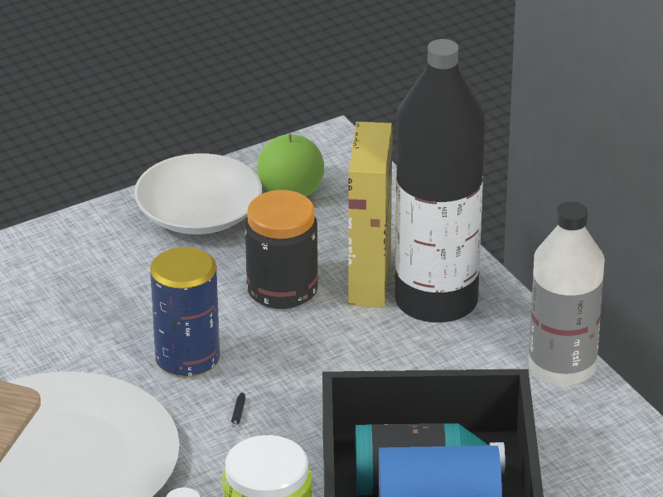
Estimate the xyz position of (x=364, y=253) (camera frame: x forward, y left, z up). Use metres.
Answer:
(2.662, -0.034, -0.006)

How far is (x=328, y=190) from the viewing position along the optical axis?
2870 millimetres

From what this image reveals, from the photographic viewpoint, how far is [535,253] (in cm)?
255.0

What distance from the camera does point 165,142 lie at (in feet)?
13.871

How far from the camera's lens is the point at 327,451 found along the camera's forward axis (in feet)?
7.908

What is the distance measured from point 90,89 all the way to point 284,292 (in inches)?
68.47

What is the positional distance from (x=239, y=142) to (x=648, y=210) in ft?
4.573

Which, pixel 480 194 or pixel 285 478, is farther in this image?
pixel 480 194

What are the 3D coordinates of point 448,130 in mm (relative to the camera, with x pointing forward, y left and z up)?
(2541, -115, 116)

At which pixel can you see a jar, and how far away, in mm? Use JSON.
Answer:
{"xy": [281, 249], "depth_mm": 2647}

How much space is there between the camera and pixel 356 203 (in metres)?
2.624

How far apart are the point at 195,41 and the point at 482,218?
27.75 inches

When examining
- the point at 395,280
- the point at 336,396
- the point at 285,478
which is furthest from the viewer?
the point at 395,280

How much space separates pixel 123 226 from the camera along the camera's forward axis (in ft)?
9.248

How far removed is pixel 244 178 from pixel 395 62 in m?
1.595

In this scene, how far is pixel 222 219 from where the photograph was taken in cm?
282.1

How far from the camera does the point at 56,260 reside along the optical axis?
9.089 feet

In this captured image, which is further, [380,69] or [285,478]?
[380,69]
